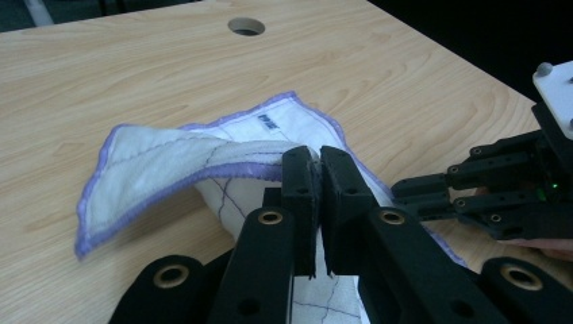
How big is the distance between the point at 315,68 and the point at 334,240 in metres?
0.305

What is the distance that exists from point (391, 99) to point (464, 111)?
0.300ft

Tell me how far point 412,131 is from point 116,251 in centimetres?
28.5

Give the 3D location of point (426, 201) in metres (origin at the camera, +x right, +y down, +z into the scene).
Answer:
(0.102, 0.029, 0.213)

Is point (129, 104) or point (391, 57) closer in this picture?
point (129, 104)

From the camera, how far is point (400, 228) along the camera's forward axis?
6.7 centimetres

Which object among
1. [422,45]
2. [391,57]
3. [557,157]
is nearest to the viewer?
[557,157]

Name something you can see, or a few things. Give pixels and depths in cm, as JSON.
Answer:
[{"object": "desk", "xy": [168, 74], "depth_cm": 30.4}]

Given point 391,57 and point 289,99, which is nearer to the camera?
point 289,99

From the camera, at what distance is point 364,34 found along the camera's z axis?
428 millimetres

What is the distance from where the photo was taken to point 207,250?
7.78 inches

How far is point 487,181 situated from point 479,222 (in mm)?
36

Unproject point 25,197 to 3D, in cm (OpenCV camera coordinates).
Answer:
(-18.0, 2.4, 20.1)

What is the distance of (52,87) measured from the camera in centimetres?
26.9

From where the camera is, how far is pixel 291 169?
0.092m

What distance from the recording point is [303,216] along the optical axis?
0.078 metres

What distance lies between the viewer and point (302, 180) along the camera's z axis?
0.085m

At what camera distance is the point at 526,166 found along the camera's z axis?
193mm
